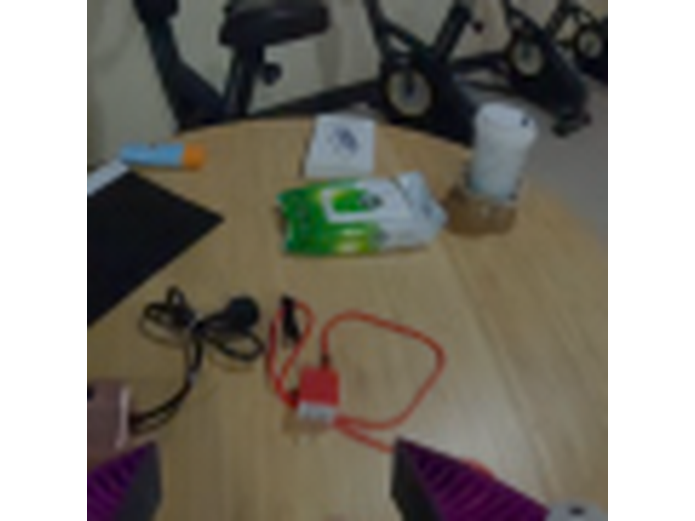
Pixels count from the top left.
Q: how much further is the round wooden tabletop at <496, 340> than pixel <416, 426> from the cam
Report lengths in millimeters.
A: 91 mm.
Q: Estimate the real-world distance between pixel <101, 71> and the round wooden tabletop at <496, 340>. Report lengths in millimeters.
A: 1927 mm.
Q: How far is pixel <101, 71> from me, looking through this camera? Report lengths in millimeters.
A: 1799 mm.
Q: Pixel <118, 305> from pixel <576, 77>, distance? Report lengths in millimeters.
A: 3108 mm.
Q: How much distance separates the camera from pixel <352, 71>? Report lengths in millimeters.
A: 2833 mm.
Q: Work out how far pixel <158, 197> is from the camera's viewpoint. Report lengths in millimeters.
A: 688 mm.
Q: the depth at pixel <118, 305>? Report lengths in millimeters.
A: 539 mm.
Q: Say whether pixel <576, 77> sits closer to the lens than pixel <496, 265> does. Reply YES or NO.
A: NO.
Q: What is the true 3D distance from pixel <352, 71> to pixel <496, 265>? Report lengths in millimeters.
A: 2456 mm.
